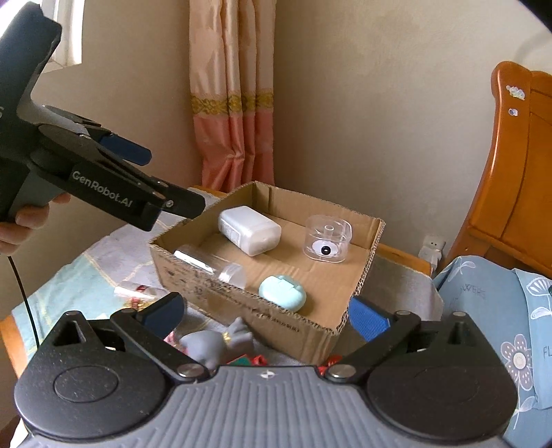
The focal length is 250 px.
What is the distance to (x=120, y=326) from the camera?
0.242 feet

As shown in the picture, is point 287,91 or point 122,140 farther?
point 287,91

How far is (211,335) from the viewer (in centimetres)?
25.3

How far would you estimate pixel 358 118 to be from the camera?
0.784m

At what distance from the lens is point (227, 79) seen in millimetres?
592

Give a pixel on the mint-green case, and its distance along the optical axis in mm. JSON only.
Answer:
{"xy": [283, 293], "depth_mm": 305}

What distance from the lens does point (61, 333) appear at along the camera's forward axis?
63 mm

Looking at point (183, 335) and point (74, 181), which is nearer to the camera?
point (74, 181)

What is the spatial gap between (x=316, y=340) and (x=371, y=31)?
900 mm

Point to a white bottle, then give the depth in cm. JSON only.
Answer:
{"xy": [250, 230], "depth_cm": 37.0}

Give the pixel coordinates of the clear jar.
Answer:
(210, 264)

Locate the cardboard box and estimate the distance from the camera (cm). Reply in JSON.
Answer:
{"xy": [262, 312], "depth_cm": 24.9}

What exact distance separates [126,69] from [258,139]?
462mm

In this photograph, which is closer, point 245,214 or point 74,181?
point 74,181

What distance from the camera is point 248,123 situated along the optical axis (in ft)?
2.338

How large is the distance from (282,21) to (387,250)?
0.885 meters

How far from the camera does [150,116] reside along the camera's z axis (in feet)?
2.036

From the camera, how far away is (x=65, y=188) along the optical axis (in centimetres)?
9.3

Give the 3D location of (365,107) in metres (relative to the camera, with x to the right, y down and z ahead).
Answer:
(0.333, -0.441, 0.750)

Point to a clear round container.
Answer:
(328, 243)

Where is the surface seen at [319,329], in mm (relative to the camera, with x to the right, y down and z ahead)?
(47, 84, 219)

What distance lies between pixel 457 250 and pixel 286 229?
0.593 meters
